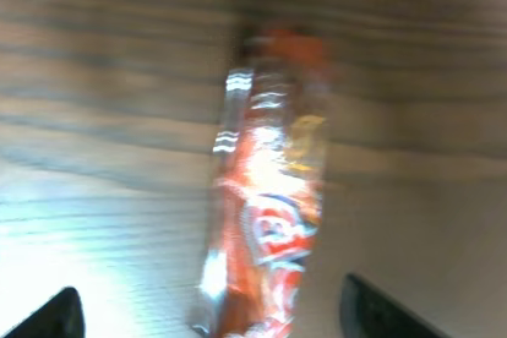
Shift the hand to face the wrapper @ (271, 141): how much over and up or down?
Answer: Right 3.0 centimetres, up 1.0 centimetres.
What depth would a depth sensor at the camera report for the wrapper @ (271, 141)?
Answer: 17.5 centimetres.
